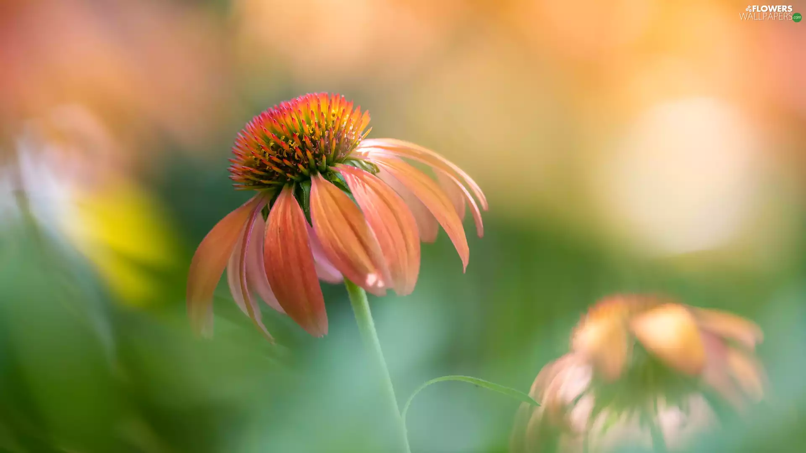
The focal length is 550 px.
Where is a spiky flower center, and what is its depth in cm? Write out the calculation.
Pixel: (296, 141)
Endpoints: (230, 170), (368, 112)
Size in the image = √((368 − 230)² + (170 − 112)²) = 150 px
True size ≈ 4.0 cm
Distance from the camera = focal length × true size ÷ size in the image = 550 × 4.0 ÷ 150 = 14.7 cm
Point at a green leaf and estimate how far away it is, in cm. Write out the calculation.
Pixel: (476, 383)
Endpoints: (409, 397), (539, 404)
Size in the image = √((539 − 409)² + (404 − 397)²) = 130 px
True size ≈ 3.2 cm
Distance from the camera = focal length × true size ÷ size in the image = 550 × 3.2 ÷ 130 = 13.5 cm
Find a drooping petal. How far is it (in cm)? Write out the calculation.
Pixel: (294, 265)
Endpoints: (280, 194), (312, 334)
Size in the image = √((312 − 280)² + (334 − 194)²) = 144 px
True size ≈ 3.3 cm
Distance from the camera = focal length × true size ÷ size in the image = 550 × 3.3 ÷ 144 = 12.6 cm
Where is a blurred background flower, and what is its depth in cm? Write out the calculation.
Pixel: (642, 377)
Endpoints: (516, 418), (760, 339)
Size in the image = √((760 − 516)² + (418 − 339)²) = 256 px
True size ≈ 7.2 cm
Distance from the camera = focal length × true size ÷ size in the image = 550 × 7.2 ÷ 256 = 15.5 cm
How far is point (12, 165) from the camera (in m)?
0.16
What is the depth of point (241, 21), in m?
0.18
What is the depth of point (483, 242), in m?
0.17
